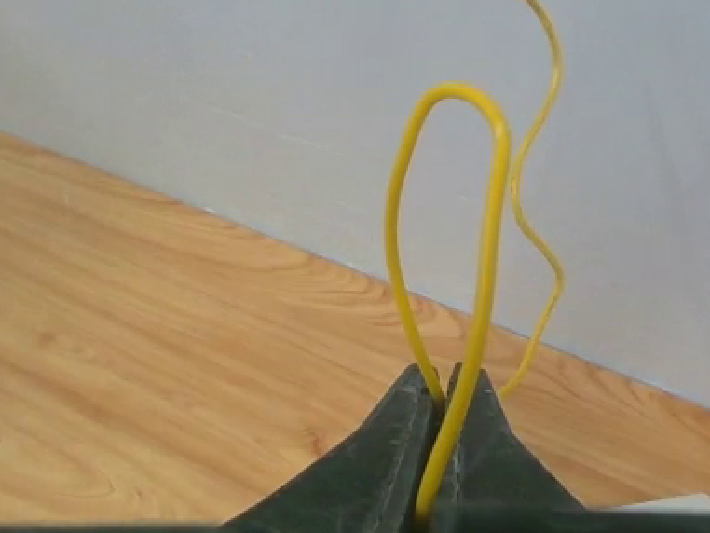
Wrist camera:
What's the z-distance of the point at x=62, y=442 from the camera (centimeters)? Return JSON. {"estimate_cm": 37.8}
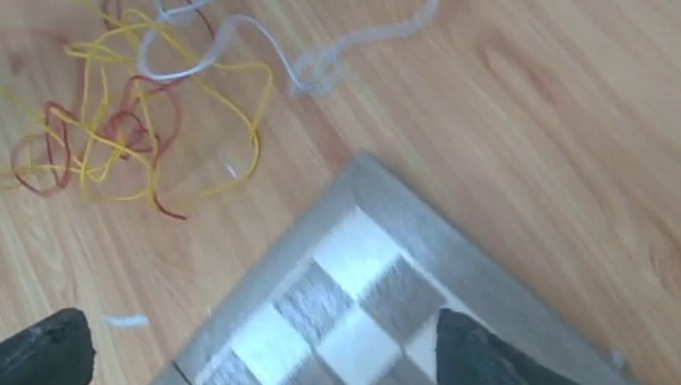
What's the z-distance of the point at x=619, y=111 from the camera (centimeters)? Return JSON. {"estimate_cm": 32.6}
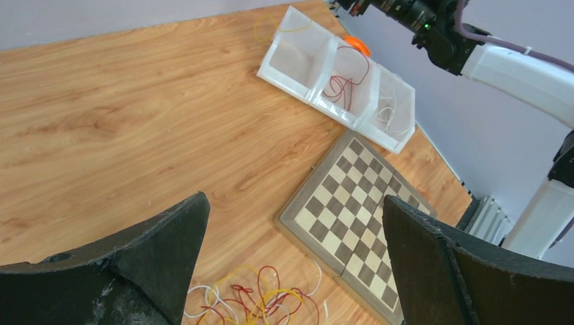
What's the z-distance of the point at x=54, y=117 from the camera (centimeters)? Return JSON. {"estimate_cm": 43.5}
